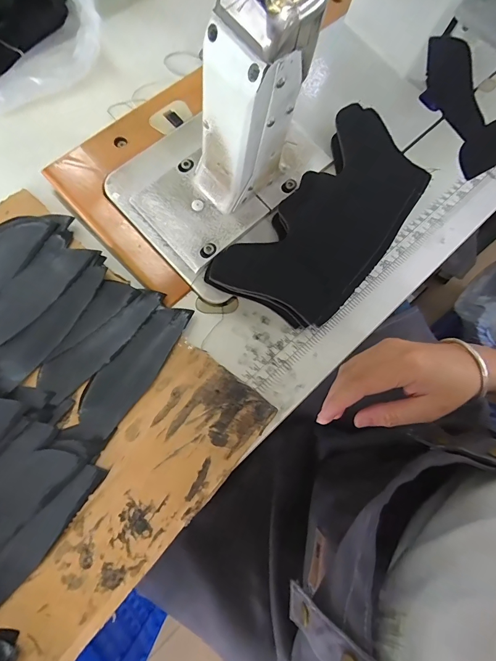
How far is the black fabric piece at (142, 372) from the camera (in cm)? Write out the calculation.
Edges: (181, 309), (83, 429)
Real size ≈ 13.9 cm
Size in the image = √((181 − 83)² + (429 − 309)²) = 155 px
Focal length ≈ 350 px
Depth = focal length × real size / size in the image = 350 × 13.9 / 155 = 31.4 cm
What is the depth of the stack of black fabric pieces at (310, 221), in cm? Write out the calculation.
Edges: (375, 111), (222, 291)
Real size ≈ 23.7 cm
Size in the image = √((375 − 222)² + (291 − 111)²) = 236 px
Depth = focal length × real size / size in the image = 350 × 23.7 / 236 = 35.1 cm
